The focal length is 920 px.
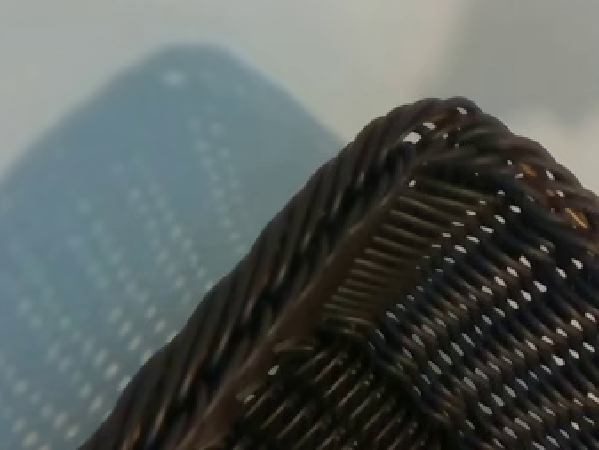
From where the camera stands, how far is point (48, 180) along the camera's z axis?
0.594 feet

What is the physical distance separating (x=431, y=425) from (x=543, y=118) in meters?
0.092

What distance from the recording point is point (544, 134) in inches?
9.81

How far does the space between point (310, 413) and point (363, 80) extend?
8.1 cm

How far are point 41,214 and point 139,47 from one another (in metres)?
0.044

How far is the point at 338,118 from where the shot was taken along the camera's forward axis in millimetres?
218

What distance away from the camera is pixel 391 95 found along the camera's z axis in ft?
0.744

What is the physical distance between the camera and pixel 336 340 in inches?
8.02

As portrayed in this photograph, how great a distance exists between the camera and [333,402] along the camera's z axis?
201 mm

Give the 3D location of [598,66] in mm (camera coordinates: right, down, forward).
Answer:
(83, -44, 265)

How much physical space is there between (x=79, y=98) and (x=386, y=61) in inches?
3.13

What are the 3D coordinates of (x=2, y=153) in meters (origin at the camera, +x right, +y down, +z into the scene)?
(-0.058, -0.014, 0.178)

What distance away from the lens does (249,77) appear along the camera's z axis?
20.9 centimetres

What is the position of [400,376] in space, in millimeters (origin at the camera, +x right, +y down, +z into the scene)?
(22, 34, 206)

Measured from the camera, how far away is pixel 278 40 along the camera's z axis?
0.214m

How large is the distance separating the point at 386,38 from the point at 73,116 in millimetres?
84

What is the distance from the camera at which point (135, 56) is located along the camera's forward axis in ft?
0.644
